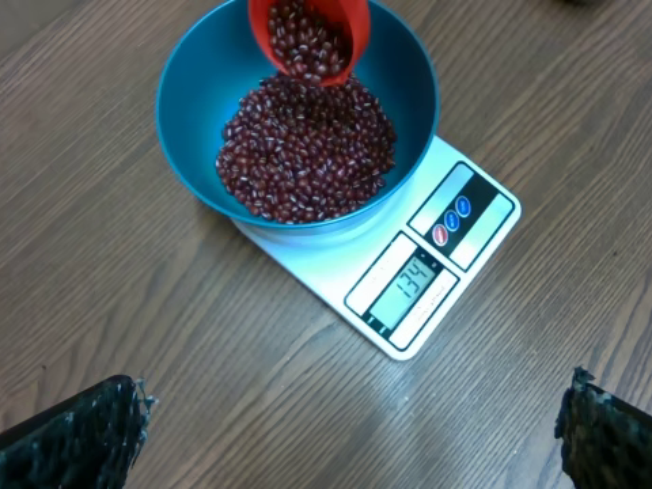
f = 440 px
Gripper needs to face the blue bowl at (216, 67). What's the shift across and up/down? Give it in centimeters. Use a full sentence. The planar move that aligns the end effector with the blue bowl at (216, 67) is 9.5 centimetres left and 5.0 centimetres up.
Sighting down the gripper, is the white scale at (389, 264) within 3.4 centimetres of that line? (Y/N) N
Quick check: fingertips to the blue bowl at (216, 67), along the approach axis, how far? Give it in centimeters. Use a full sentence. In the pointing direction, the distance still to close between the jaws and the blue bowl at (216, 67) is 25.0 centimetres.
Given the gripper's current pointing direction, how far ahead of the fingertips is the white scale at (389, 264)? Give it in centimeters. Use a full sentence. Moving straight along its axis, the tool tip reaches the level of the white scale at (389, 264) after 20.4 centimetres.
